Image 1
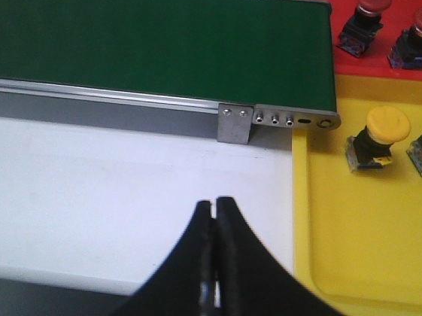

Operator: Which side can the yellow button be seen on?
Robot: right
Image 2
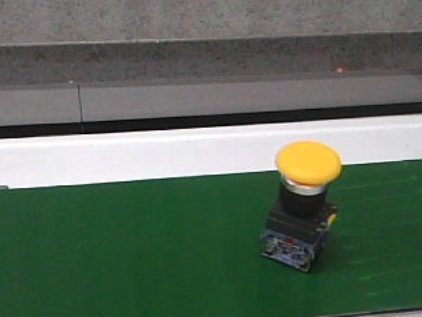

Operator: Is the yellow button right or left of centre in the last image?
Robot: right
